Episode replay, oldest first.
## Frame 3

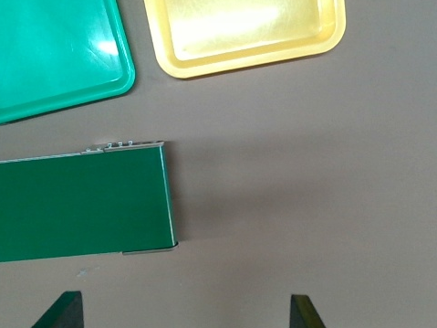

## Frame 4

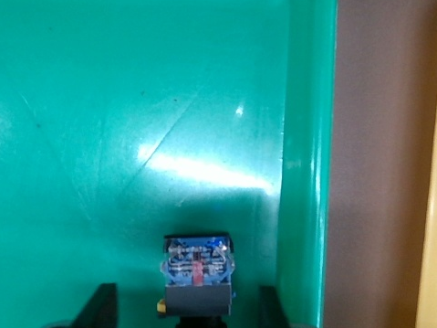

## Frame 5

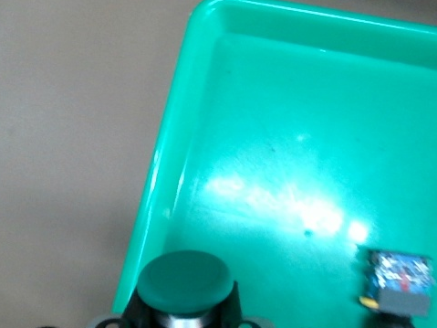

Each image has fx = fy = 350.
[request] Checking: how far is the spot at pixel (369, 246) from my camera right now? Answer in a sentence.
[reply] The depth of the spot at pixel (369, 246) is 26.4 cm.
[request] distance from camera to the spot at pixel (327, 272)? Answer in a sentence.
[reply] Seen from the camera, the spot at pixel (327, 272) lies at a depth of 26.3 cm.
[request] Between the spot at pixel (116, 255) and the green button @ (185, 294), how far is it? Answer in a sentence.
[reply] The green button @ (185, 294) and the spot at pixel (116, 255) sit about 16.5 cm from each other.
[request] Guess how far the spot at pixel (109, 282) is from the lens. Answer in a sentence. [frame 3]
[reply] Relative to the camera, the spot at pixel (109, 282) sits at a depth of 60.5 cm.
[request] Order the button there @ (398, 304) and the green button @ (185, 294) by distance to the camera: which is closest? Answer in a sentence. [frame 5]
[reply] Of the button there @ (398, 304) and the green button @ (185, 294), the shallower in depth is the green button.
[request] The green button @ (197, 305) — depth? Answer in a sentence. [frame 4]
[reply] The green button @ (197, 305) has a depth from the camera of 17.1 cm.
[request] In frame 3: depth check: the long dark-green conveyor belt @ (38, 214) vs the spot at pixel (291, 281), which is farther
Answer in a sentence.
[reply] Of the long dark-green conveyor belt @ (38, 214) and the spot at pixel (291, 281), the one with the larger depth is the spot at pixel (291, 281).
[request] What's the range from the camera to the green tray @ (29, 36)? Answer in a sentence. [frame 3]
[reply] Measured from the camera, the green tray @ (29, 36) is 51.2 cm away.
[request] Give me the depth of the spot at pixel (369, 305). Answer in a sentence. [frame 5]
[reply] The estimated depth of the spot at pixel (369, 305) from the camera is 23.6 cm.
